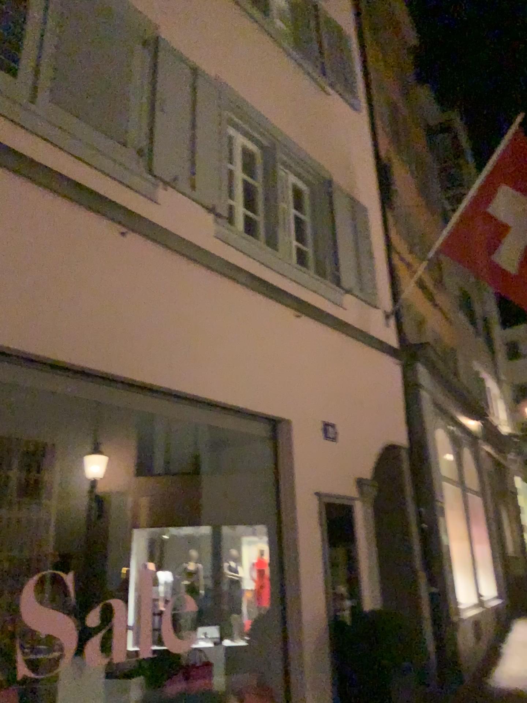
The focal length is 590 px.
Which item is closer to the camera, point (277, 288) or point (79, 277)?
point (79, 277)

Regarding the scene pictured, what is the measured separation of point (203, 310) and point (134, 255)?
64 centimetres

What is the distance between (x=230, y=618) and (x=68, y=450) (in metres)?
1.76

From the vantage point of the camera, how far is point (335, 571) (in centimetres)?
436

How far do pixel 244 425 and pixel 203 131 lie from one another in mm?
2324

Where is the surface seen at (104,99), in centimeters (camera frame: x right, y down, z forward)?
(-105, -162, 389)

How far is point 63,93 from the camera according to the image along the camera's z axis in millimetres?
3619

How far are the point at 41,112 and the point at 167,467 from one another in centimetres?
274

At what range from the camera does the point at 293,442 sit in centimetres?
459

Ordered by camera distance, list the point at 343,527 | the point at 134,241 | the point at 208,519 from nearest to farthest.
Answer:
the point at 134,241, the point at 343,527, the point at 208,519

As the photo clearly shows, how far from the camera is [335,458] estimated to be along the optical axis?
194 inches

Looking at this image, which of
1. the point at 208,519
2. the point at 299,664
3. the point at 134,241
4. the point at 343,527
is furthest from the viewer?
the point at 208,519

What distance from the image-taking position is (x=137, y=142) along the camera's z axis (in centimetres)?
402

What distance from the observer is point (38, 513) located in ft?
13.3

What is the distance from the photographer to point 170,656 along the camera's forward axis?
11.9 feet

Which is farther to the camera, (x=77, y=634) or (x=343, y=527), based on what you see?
(x=343, y=527)

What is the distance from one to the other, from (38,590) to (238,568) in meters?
1.50

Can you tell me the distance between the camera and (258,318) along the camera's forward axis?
4.61 meters

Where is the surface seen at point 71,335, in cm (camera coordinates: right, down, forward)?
(-105, -5, 323)

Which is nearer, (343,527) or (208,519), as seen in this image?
(343,527)

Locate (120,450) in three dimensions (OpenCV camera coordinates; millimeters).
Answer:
(-1100, 826, 4566)

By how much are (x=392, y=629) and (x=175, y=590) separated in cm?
155

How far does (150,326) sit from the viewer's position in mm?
3703
